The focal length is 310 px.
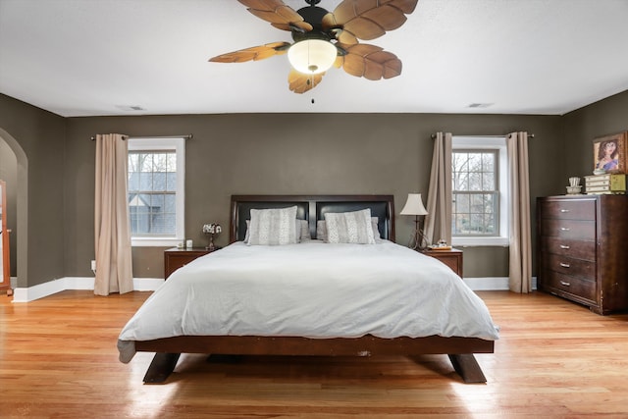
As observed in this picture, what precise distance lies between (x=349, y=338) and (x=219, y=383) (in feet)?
2.96

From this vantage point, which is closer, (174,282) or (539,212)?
(174,282)

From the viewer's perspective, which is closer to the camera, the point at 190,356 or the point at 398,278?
the point at 398,278

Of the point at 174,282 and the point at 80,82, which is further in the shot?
the point at 80,82

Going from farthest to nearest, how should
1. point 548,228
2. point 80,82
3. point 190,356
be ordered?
point 548,228 → point 80,82 → point 190,356

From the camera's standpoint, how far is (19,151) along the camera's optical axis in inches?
150

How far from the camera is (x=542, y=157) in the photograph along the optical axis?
4.40 metres

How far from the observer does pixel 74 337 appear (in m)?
2.78

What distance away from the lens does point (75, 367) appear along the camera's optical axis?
7.37 ft

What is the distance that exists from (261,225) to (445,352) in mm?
2284

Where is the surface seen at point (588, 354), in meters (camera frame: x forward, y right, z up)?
(2.43, 2.12, -1.12)

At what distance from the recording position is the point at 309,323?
1.95 m

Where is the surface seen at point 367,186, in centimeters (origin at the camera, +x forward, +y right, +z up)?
(435, 74, 31)

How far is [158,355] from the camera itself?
83.4 inches

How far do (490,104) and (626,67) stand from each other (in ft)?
4.05

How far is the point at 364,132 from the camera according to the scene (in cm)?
435

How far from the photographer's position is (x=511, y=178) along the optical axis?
426cm

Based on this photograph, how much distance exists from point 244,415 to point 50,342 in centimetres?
207

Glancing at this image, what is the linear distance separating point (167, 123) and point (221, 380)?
142 inches

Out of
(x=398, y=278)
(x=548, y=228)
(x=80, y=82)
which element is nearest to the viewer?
(x=398, y=278)

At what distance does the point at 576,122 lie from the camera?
165 inches

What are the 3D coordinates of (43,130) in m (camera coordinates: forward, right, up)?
(4.10, -3.52, 1.02)

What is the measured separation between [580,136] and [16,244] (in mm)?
7810
